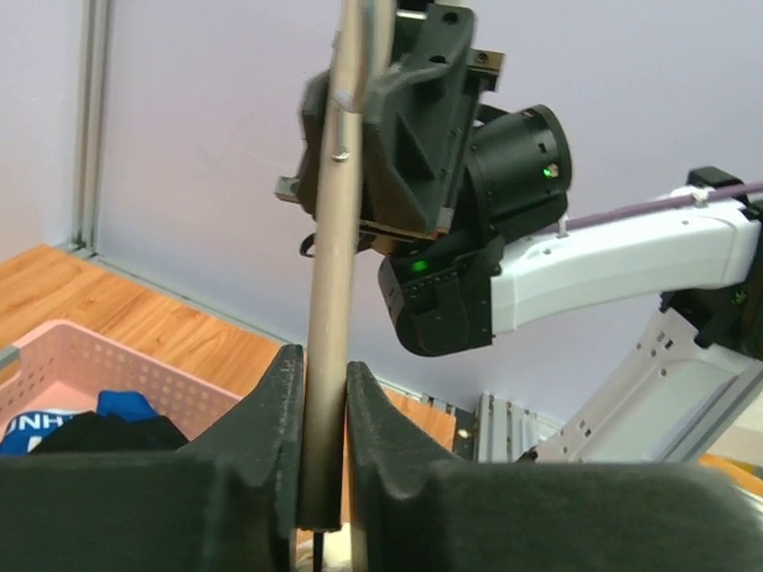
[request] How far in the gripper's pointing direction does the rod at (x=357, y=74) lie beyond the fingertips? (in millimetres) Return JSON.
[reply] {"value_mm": 67}
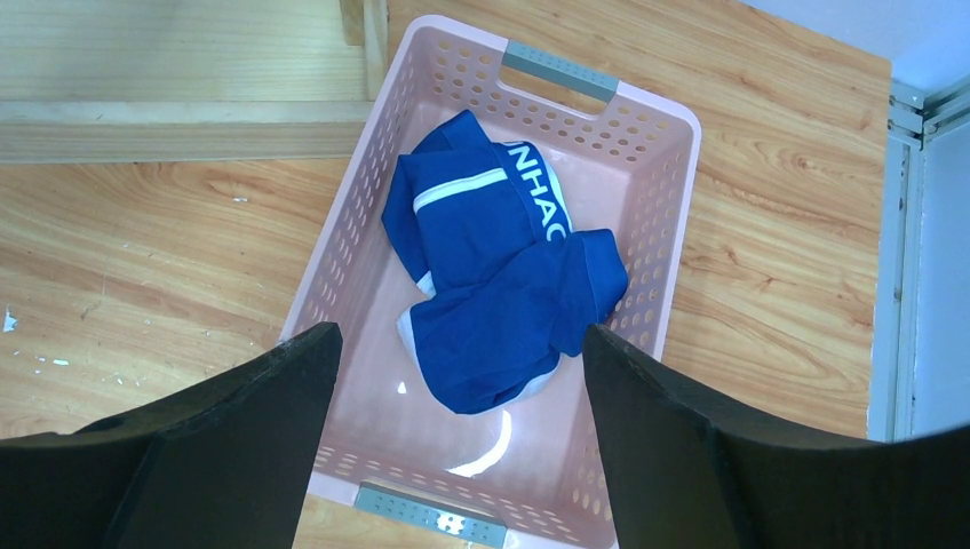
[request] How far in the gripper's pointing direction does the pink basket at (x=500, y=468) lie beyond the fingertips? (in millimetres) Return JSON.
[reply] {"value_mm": 34}
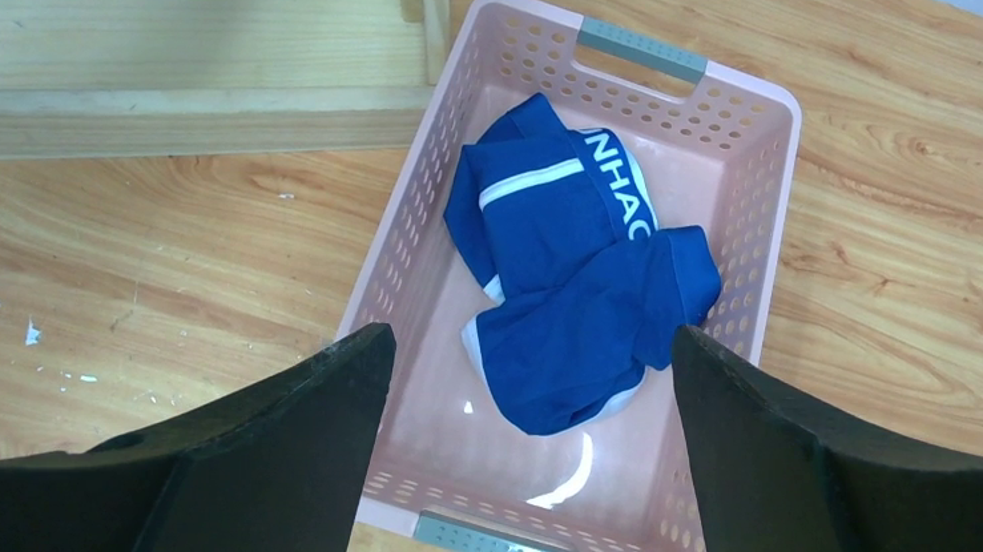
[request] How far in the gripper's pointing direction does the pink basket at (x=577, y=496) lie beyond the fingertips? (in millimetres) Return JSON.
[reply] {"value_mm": 36}
